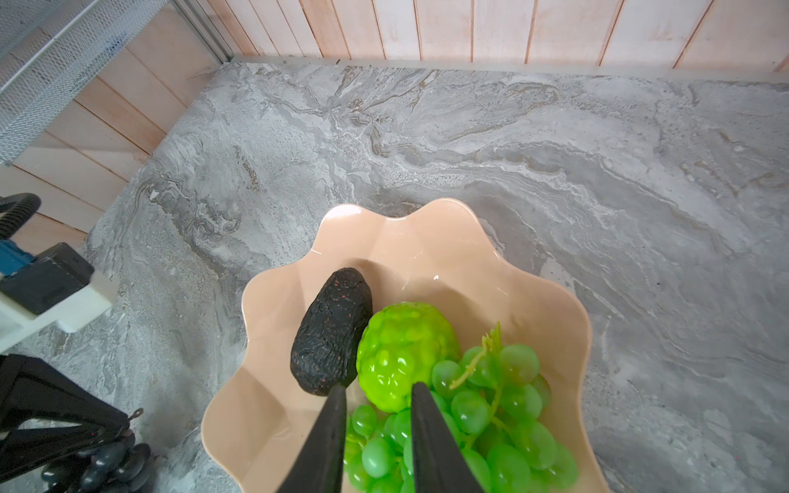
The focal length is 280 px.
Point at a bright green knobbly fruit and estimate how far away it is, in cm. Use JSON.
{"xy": [409, 337], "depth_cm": 16.6}
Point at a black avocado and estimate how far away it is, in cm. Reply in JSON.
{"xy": [338, 314], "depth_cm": 20.2}
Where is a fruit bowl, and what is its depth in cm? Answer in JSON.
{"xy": [425, 255], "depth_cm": 22.3}
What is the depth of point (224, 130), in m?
0.48
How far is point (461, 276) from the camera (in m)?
0.21
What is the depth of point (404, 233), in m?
0.23
